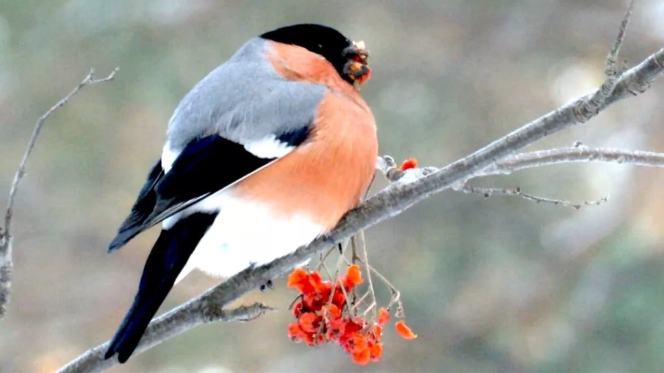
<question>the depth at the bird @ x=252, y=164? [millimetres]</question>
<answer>423 mm</answer>
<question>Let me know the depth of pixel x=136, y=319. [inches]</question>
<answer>15.5 in</answer>
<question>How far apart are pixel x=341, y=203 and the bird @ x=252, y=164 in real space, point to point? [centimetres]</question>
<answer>3.6 cm</answer>
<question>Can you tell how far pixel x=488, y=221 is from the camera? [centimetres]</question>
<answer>59.0 cm</answer>
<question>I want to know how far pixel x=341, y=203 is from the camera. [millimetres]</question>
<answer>433 mm</answer>
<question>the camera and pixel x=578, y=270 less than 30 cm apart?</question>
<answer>No</answer>
